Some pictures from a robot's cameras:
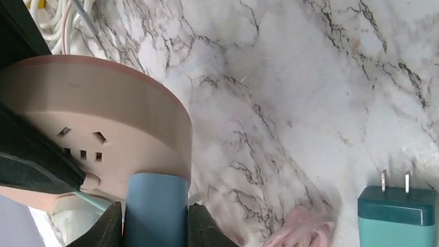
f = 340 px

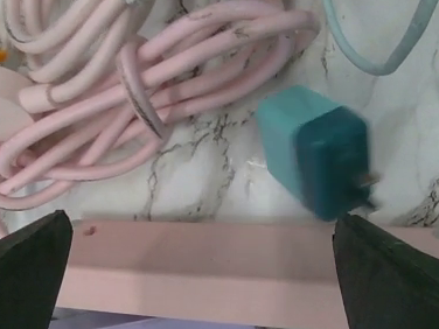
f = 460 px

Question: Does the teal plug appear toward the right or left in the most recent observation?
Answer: right

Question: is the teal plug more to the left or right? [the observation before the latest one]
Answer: right

